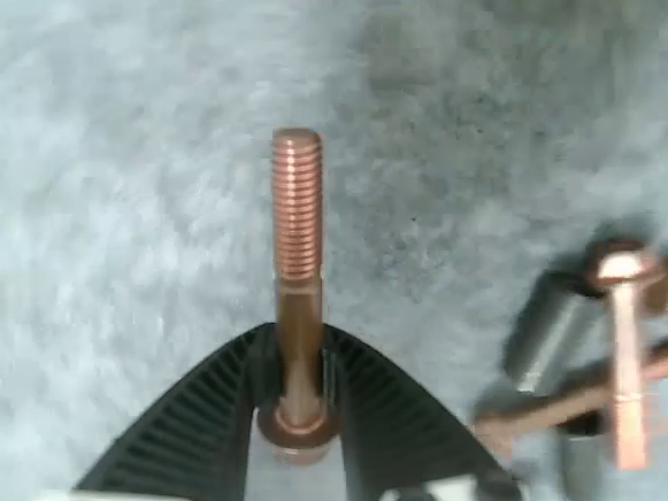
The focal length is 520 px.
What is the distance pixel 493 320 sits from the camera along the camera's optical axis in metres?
0.166

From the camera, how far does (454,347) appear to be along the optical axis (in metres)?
0.170

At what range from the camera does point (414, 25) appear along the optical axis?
0.422ft

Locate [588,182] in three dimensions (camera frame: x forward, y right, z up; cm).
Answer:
(14.8, 7.1, 1.9)

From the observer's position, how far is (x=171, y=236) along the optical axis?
0.488 feet

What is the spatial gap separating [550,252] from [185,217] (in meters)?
0.107

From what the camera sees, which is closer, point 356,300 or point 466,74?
point 466,74

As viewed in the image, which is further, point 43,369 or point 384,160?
point 43,369

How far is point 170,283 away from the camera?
15.5 centimetres

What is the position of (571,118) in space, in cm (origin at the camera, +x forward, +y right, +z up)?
(14.0, 6.3, 3.5)

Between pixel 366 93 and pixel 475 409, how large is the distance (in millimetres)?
113

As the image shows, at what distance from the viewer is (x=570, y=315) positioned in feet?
0.484

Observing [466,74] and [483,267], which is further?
[483,267]

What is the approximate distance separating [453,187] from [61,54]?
0.351ft

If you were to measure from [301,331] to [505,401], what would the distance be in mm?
97

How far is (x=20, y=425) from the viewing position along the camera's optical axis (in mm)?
173

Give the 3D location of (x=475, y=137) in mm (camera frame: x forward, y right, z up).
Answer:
(141, 38, 31)

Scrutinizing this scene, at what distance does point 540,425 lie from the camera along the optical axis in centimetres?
17.0

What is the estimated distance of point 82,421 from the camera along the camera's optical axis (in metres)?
0.174

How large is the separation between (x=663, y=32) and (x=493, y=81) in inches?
1.72

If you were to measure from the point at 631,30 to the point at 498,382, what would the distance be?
111mm
